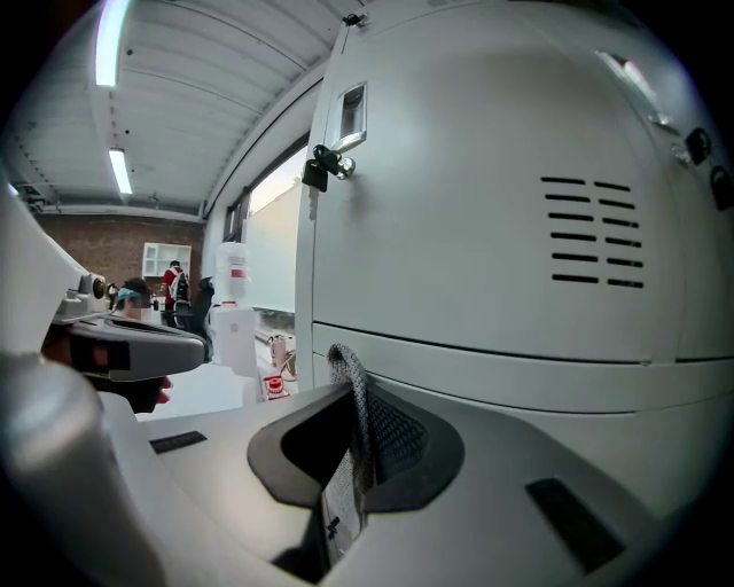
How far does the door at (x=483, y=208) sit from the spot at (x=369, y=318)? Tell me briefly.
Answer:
Measured point to point, the spot at (x=369, y=318) and the door at (x=483, y=208) are 0.102m apart.
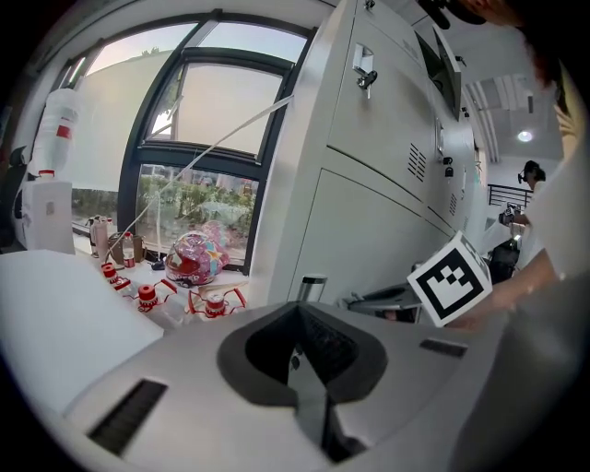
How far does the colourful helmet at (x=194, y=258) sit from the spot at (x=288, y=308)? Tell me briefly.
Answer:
Measured point to point, the spot at (x=288, y=308) and the colourful helmet at (x=194, y=258) are 0.692m apart.
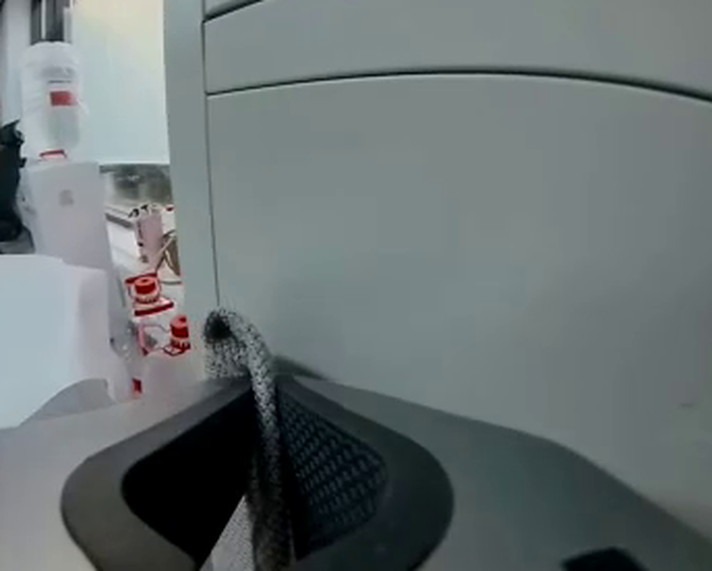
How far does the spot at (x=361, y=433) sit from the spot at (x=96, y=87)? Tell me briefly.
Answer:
Measured point to point, the spot at (x=96, y=87) and the spot at (x=361, y=433) are 2.420m apart.
